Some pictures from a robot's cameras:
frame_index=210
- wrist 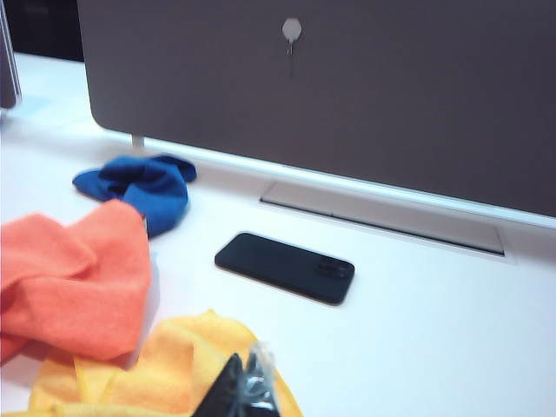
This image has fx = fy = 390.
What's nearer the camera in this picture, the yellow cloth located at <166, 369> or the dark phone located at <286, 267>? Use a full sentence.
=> Between the dark phone located at <286, 267> and the yellow cloth located at <166, 369>, the nearer to the camera turns out to be the yellow cloth.
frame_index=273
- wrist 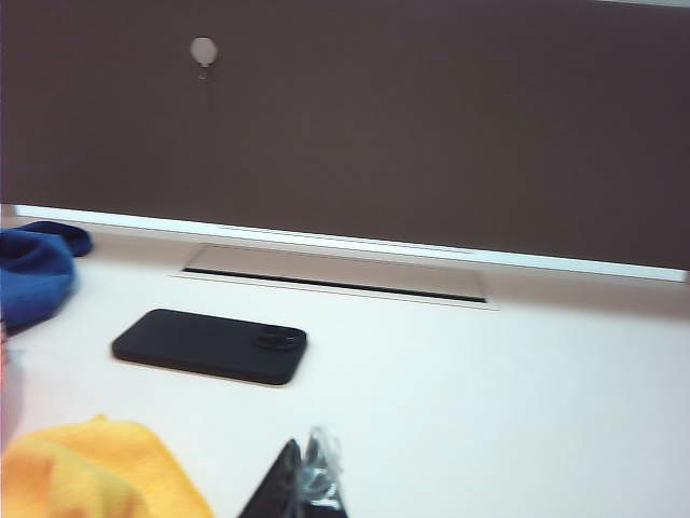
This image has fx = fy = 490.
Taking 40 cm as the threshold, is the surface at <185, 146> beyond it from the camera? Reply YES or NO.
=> YES
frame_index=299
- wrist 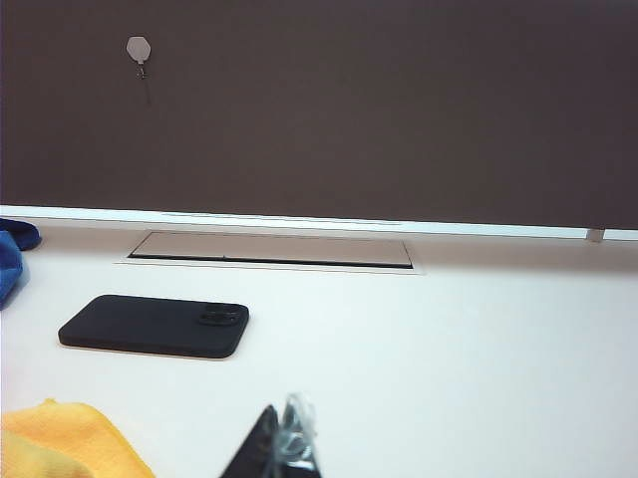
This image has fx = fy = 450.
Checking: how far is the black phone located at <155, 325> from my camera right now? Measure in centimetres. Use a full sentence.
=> The black phone located at <155, 325> lies at roughly 43.4 cm from the camera.
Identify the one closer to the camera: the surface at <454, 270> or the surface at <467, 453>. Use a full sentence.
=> Checking the surface at <454, 270> against the surface at <467, 453>, the one with less depth is the surface at <467, 453>.
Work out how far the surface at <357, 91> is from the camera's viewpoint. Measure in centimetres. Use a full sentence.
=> Relative to the camera, the surface at <357, 91> sits at a depth of 63.2 cm.
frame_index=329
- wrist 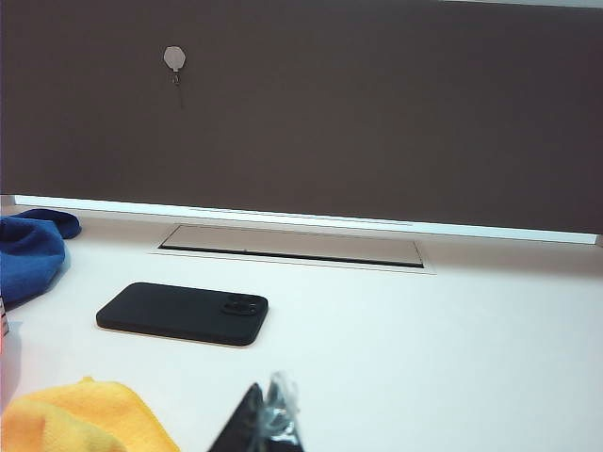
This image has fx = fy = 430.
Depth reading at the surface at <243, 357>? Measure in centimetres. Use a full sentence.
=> Along the camera's viewing axis, the surface at <243, 357> is 39.4 cm out.
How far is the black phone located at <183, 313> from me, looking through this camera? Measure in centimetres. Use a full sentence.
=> The camera's distance to the black phone located at <183, 313> comes out to 44.3 cm.
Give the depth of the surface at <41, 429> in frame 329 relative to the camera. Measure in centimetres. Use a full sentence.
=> Along the camera's viewing axis, the surface at <41, 429> in frame 329 is 25.9 cm out.
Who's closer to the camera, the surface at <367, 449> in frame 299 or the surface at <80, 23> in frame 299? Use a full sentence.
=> Of the surface at <367, 449> in frame 299 and the surface at <80, 23> in frame 299, the shallower in depth is the surface at <367, 449> in frame 299.
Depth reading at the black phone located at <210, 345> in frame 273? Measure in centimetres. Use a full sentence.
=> Measured from the camera, the black phone located at <210, 345> in frame 273 is 44.1 cm away.
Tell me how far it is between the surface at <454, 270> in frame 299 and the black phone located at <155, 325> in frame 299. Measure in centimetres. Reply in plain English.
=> Straight-line distance, the surface at <454, 270> in frame 299 to the black phone located at <155, 325> in frame 299: 37.4 cm.
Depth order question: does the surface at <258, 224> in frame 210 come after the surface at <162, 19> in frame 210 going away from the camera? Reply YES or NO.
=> NO
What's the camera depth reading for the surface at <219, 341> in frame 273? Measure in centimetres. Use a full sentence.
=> Relative to the camera, the surface at <219, 341> in frame 273 sits at a depth of 44.8 cm.
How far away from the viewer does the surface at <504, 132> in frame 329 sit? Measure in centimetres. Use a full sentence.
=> By my estimate, the surface at <504, 132> in frame 329 is 64.1 cm from the camera.
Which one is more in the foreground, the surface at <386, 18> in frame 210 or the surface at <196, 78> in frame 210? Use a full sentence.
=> Of the surface at <386, 18> in frame 210 and the surface at <196, 78> in frame 210, the lower depth value goes to the surface at <386, 18> in frame 210.
